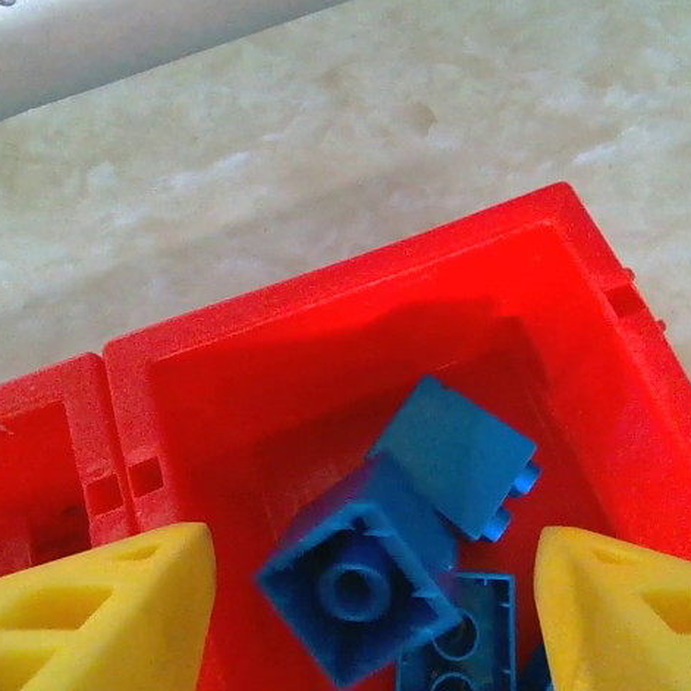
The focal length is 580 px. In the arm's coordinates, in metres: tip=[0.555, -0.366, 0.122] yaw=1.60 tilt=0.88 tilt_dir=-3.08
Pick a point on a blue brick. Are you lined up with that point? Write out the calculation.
Blue brick: at (351, 589)
Where the gripper would land, going straight down: (381, 567)
Offset right in the image: about -0.007 m
Offset up in the image: about -0.005 m
Image right, in the arm's axes = (cos(yaw), sin(yaw)) = (cos(1.60), sin(1.60)) = (-0.029, 1.000)
Image up, in the arm's axes = (-sin(yaw), cos(yaw)) = (-1.000, -0.029)
Move = offset right * image right + offset up * image up = -0.007 * (-0.029, 1.000) + (-0.005) * (-1.000, -0.029) = (0.005, -0.007) m
New position = tip + move = (0.555, -0.366) + (0.005, -0.007) = (0.560, -0.373) m
Distance to move = sqrt(0.005^2 + (-0.007)^2) = 0.009 m
Lined up (within 0.02 m)? 0.009 < 0.02, so yes
